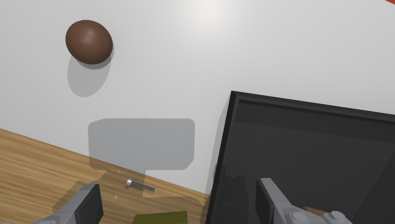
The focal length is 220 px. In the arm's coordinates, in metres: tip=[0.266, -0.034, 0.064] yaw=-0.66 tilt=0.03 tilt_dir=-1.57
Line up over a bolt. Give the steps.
Bolt: at (139, 185)
Going straight down, the gripper lands at: (183, 125)
Gap right in the picture ≈ -0.052 m
Gap up in the picture ≈ -0.065 m
Picture right, in the arm's axes = (cos(yaw), sin(yaw)) = (cos(-0.66), sin(-0.66)) = (0.790, -0.613)
Picture up, in the arm's axes = (-sin(yaw), cos(yaw)) = (0.613, 0.790)
Move = gap right · picture right + gap up · picture up = -0.052 · (0.790, -0.613) + (-0.065) · (0.613, 0.790) = (-0.081, -0.019) m
Target = tip + move = (0.266, -0.034) + (-0.081, -0.019) = (0.185, -0.053) m
Length of the move = √((-0.081)² + (-0.019)²) = 0.083 m
Already lined up (within 0.02 m)? 0.083 ≥ 0.02, so no
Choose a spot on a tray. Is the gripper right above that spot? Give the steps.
Tray: at (305, 159)
Going straight down, the gripper lands at: (183, 125)
Gap right in the picture ≈ 0.131 m
Gap up in the picture ≈ -0.044 m
Picture right, in the arm's axes = (cos(yaw), sin(yaw)) = (cos(-0.66), sin(-0.66)) = (0.790, -0.613)
Picture up, in the arm's axes = (-sin(yaw), cos(yaw)) = (0.613, 0.790)
Move = gap right · picture right + gap up · picture up = 0.131 · (0.790, -0.613) + (-0.044) · (0.613, 0.790) = (0.077, -0.115) m
Target = tip + move = (0.266, -0.034) + (0.077, -0.115) = (0.343, -0.149) m
Length of the move = √(0.077² + (-0.115)²) = 0.138 m
Lined up (within 0.02 m)? 0.138 ≥ 0.02, so no
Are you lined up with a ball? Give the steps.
Ball: at (88, 42)
Going straight down, the gripper lands at: (183, 125)
Gap right in the picture ≈ -0.070 m
Gap up in the picture ≈ 0.084 m
Picture right, in the arm's axes = (cos(yaw), sin(yaw)) = (cos(-0.66), sin(-0.66)) = (0.790, -0.613)
Picture up, in the arm's axes = (-sin(yaw), cos(yaw)) = (0.613, 0.790)
Move = gap right · picture right + gap up · picture up = -0.070 · (0.790, -0.613) + 0.084 · (0.613, 0.790) = (-0.004, 0.109) m
Target = tip + move = (0.266, -0.034) + (-0.004, 0.109) = (0.262, 0.075) m
Length of the move = √((-0.004)² + 0.109²) = 0.109 m
Lined up (within 0.02 m)? 0.109 ≥ 0.02, so no
